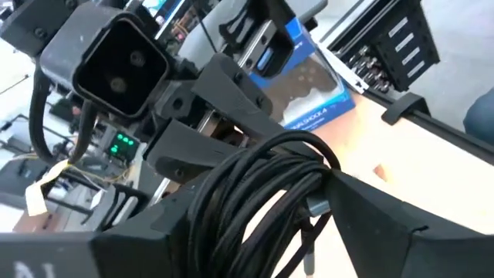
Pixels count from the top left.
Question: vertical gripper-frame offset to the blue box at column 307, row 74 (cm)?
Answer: 1.7 cm up

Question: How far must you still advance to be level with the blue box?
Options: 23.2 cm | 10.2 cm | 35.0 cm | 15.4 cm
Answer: 35.0 cm

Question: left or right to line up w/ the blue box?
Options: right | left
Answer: right

